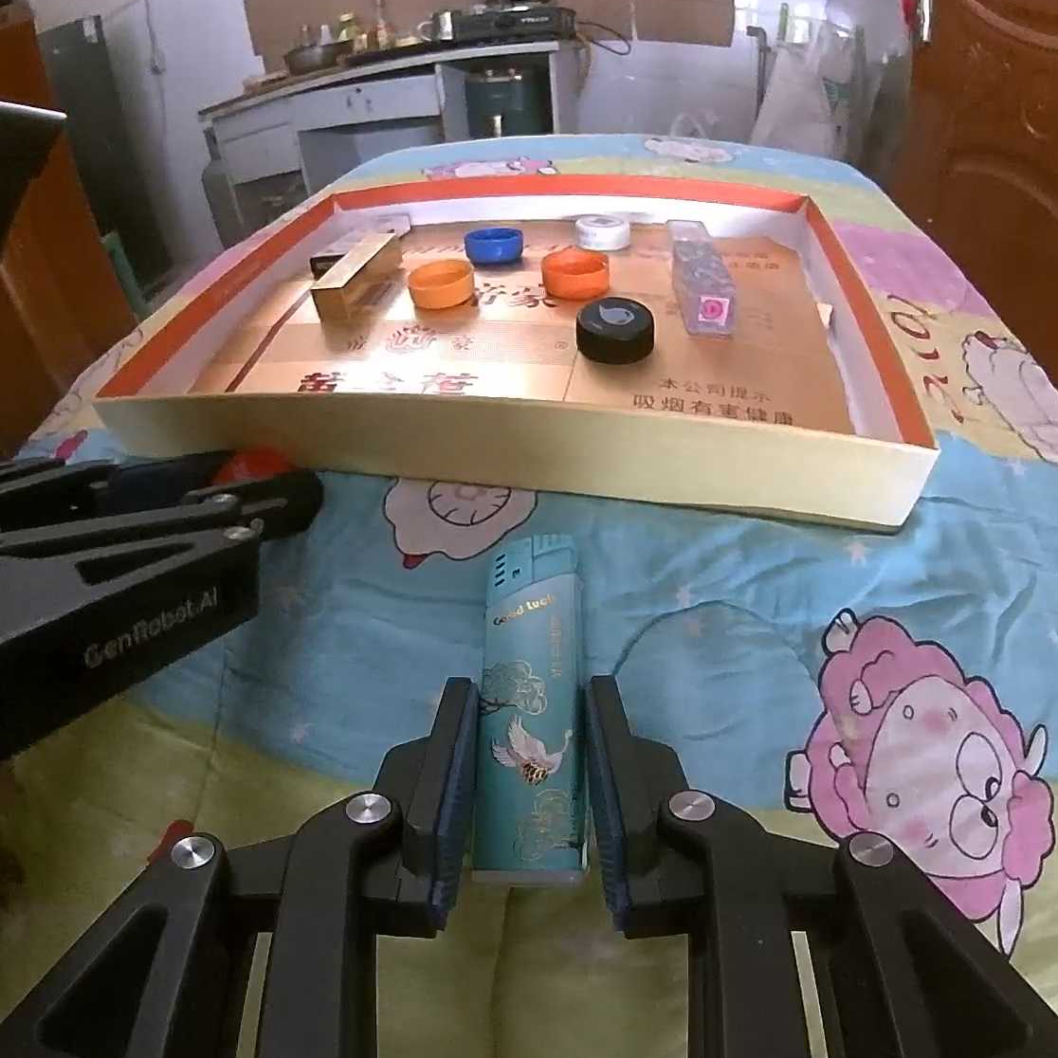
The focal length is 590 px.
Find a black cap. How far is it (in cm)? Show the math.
Position in the image: (617, 329)
Endpoints: (576, 330), (653, 330)
Apparent size = 653 - 576 = 77 px
True size ≈ 2.8 cm
Distance = focal length * true size / apparent size = 590 * 2.8 / 77 = 21.5 cm
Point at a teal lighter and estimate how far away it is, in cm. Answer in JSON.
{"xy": [527, 838], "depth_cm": 10.0}
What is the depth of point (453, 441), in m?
0.164
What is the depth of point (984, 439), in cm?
17.7
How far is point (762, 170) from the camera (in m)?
0.422
